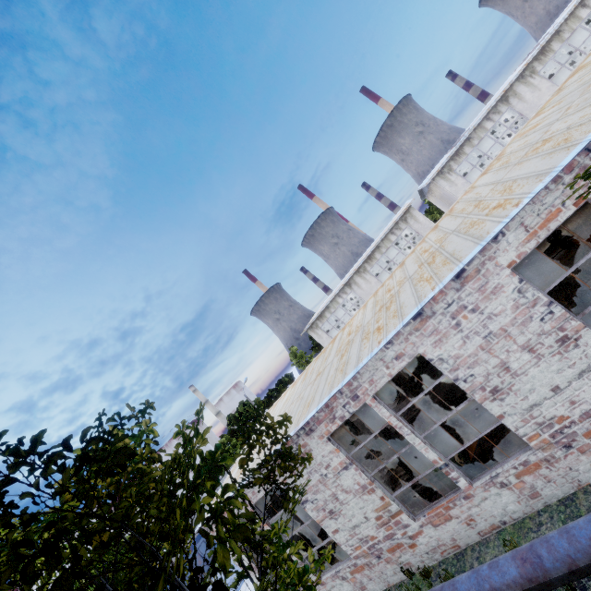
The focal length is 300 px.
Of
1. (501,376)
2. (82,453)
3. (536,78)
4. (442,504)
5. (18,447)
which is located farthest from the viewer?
(536,78)

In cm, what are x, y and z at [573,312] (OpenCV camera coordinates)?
(994, 61, 1055)

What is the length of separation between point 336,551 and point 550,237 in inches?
669

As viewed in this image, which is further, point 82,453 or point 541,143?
point 541,143

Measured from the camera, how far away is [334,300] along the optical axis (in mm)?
30891

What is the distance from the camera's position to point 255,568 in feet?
34.9

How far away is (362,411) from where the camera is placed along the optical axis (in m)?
11.4

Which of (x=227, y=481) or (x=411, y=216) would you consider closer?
(x=227, y=481)

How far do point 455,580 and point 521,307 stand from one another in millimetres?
5470

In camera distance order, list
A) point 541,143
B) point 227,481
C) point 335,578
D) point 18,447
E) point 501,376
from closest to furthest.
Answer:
point 18,447 → point 501,376 → point 541,143 → point 335,578 → point 227,481

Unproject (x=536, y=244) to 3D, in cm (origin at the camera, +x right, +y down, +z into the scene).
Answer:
(470, -100, 577)

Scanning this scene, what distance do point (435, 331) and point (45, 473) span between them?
6862 mm

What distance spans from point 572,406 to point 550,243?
1168cm

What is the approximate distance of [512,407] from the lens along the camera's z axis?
6516mm

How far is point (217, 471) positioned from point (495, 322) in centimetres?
613

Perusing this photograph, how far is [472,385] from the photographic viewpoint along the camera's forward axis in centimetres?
672

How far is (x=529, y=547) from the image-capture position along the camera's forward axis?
5.04 metres

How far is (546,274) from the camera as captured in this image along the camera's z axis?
14.3m

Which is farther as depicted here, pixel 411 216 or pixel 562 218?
pixel 411 216

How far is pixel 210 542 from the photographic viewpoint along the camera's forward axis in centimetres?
293

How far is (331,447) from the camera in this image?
8.44 meters

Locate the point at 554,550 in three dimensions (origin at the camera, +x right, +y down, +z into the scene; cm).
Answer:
(414, 408, 473)

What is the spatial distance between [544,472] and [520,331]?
328 cm
